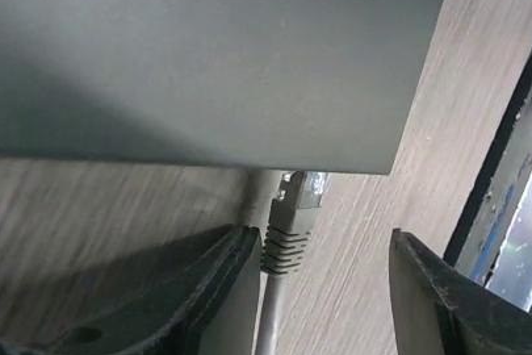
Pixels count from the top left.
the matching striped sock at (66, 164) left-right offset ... Can't see any matching striped sock.
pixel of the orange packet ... No orange packet in view.
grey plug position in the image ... (287, 228)
